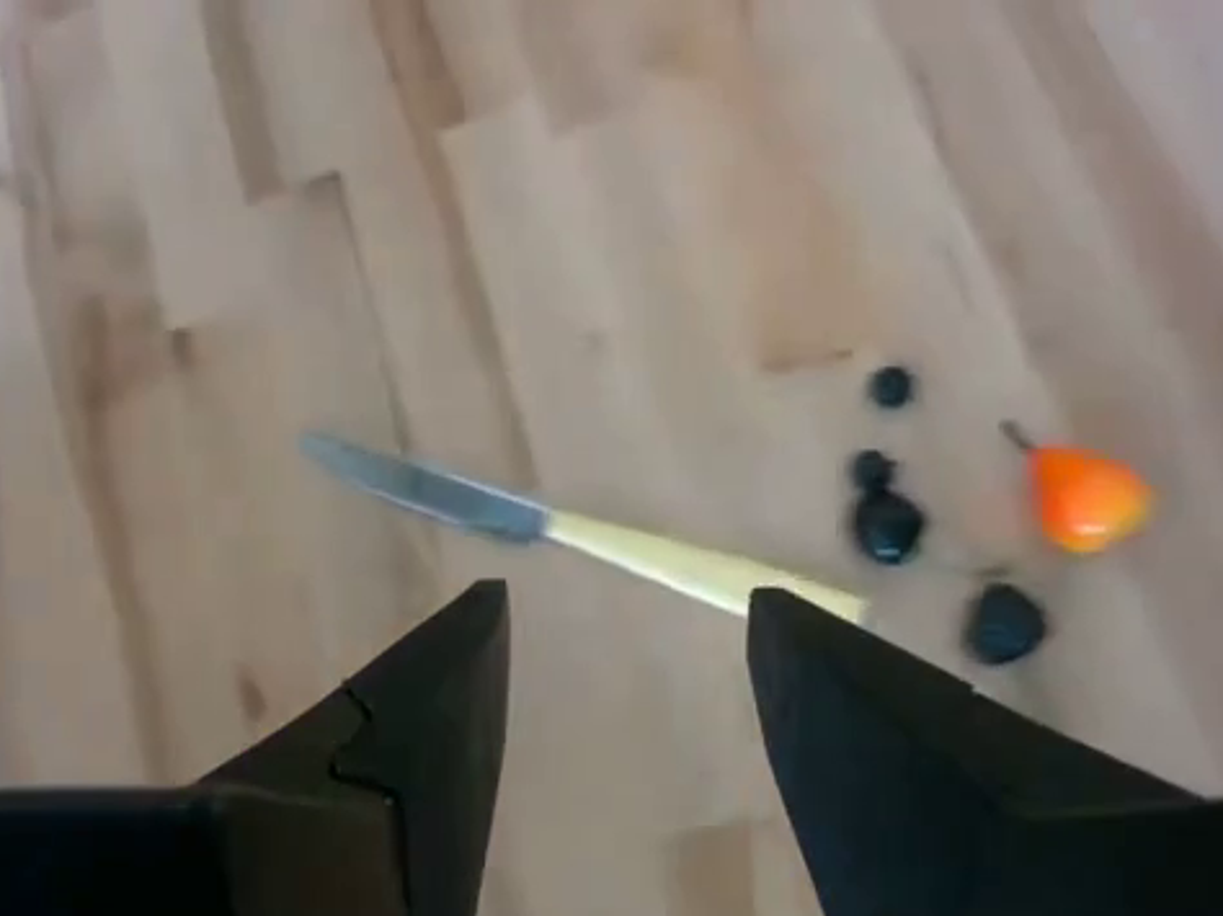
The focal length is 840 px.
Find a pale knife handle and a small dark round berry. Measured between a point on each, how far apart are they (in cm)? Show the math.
Pale knife handle: pixel (715, 579), depth ≈ 28.2 cm
Small dark round berry: pixel (1007, 617), depth ≈ 25.9 cm
Offset across the image ≈ 8.7 cm
Depth offset = 28.2 − 25.9 = 2.3 cm
Total distance = √(offset across the image² + depth offset²) = √(8.7² + 2.3²) = 9.0 cm
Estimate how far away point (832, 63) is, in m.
0.323
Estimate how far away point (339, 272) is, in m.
0.336
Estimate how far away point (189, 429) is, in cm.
33.2
